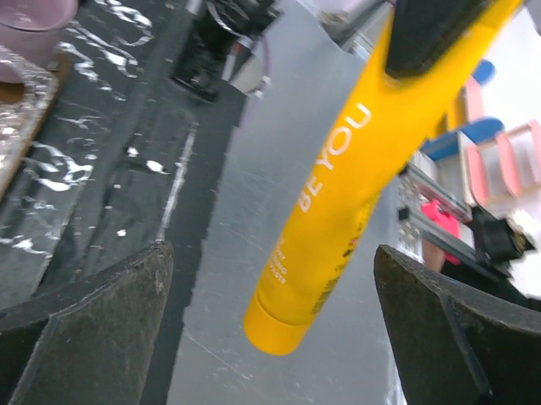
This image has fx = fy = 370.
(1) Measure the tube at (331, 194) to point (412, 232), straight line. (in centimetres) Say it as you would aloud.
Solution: Sixty-seven centimetres.
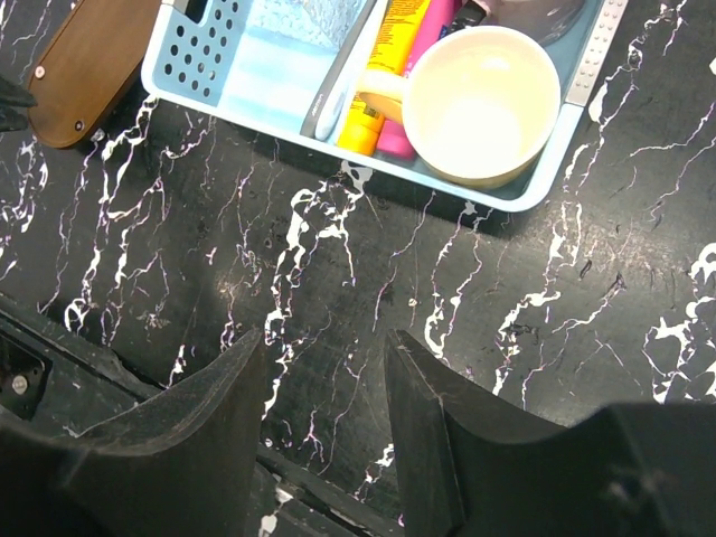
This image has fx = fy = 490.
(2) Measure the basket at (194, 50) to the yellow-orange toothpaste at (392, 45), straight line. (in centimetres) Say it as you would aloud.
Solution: Sixteen centimetres.
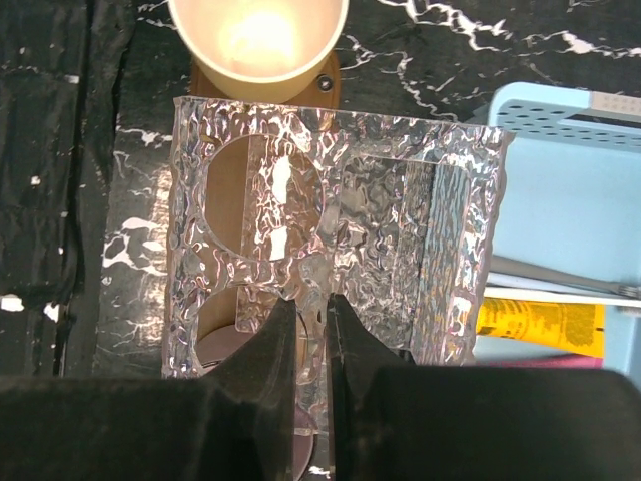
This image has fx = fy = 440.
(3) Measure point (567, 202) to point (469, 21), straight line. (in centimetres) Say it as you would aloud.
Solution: Seventeen centimetres.
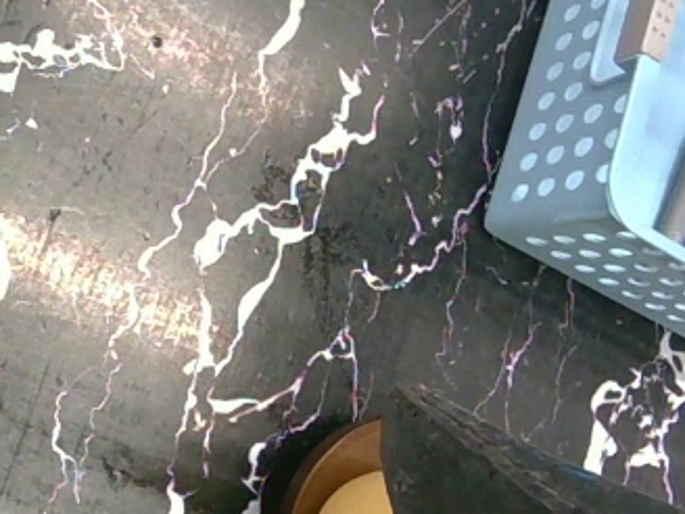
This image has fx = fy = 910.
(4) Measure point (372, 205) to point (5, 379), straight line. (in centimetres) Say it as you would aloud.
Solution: Seventeen centimetres.
